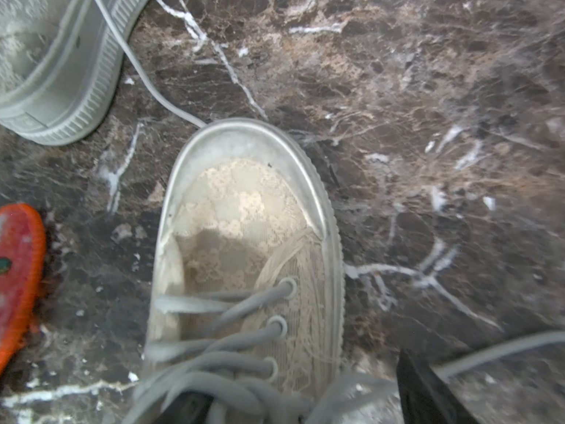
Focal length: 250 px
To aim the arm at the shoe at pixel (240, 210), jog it 0.036 meters left and 0.038 meters up.
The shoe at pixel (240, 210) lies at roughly 0.123 meters from the camera.
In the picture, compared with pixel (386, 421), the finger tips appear higher.
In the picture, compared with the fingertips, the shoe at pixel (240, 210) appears higher.
